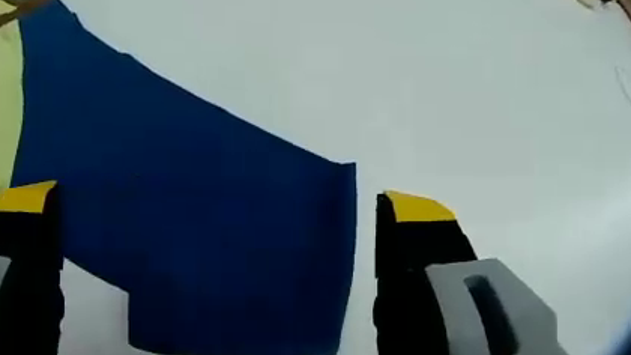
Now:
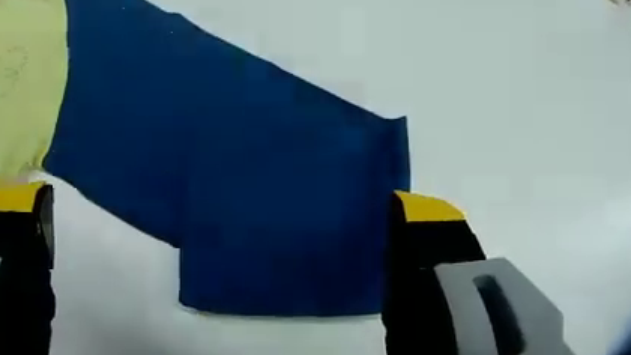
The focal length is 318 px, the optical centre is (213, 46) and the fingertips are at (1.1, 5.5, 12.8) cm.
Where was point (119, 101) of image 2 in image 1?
[71, 145]
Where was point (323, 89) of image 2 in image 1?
[276, 136]
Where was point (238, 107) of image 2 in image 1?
[187, 155]
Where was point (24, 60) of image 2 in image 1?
out of view
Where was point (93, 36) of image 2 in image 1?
[49, 76]
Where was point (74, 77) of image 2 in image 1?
[29, 119]
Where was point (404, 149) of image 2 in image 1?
[353, 196]
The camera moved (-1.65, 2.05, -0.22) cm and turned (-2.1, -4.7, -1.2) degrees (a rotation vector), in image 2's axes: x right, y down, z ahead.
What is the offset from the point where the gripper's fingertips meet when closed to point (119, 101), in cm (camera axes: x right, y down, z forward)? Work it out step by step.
Match in image 1: (71, 145)
Lens distortion: too large to triangulate
Estimated depth ≈ 18.7 cm
Right of the camera ≈ -5.8 cm
Down from the camera ≈ 3.4 cm
Offset = (right, down, depth) - fingertips = (-5.8, 3.4, 18.7) - (1.1, 5.5, 12.8) = (-6.9, -2.1, 5.9) cm
Between the fingers? no
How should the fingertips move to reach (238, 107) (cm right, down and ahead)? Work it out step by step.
Match in image 1: (187, 155)
Lens distortion: too large to triangulate
Estimated depth ≈ 18.3 cm
Right of the camera = (x - centre x) × depth / focal length = (238 - 213) × 18.3 / 318 = 1.4 cm
Down from the camera = (y - centre y) × depth / focal length = (107 - 46) × 18.3 / 318 = 3.5 cm
Offset = (right, down, depth) - fingertips = (1.4, 3.5, 18.3) - (1.1, 5.5, 12.8) = (0.3, -2.0, 5.5) cm
Between the fingers? no
